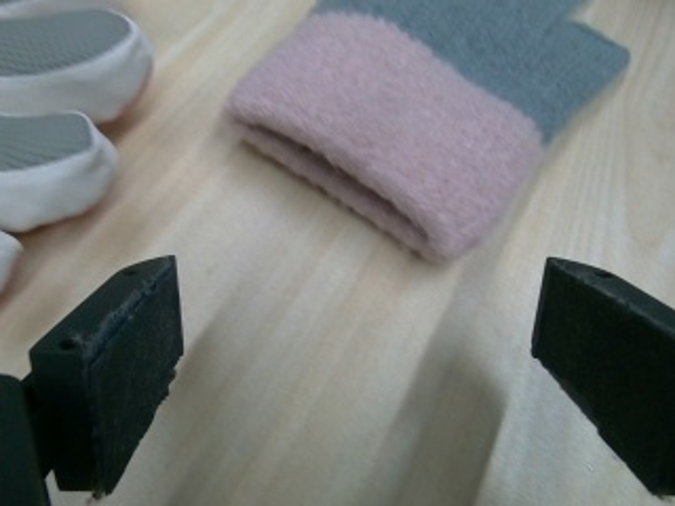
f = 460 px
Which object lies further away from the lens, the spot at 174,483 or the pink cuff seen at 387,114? the pink cuff seen at 387,114
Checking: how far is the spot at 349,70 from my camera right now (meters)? 0.129 meters
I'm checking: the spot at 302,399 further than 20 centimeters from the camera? no
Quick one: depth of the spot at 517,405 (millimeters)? 111 millimeters
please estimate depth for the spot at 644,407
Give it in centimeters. 7.1 centimeters
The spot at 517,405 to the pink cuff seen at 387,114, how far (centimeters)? 8.1 centimeters
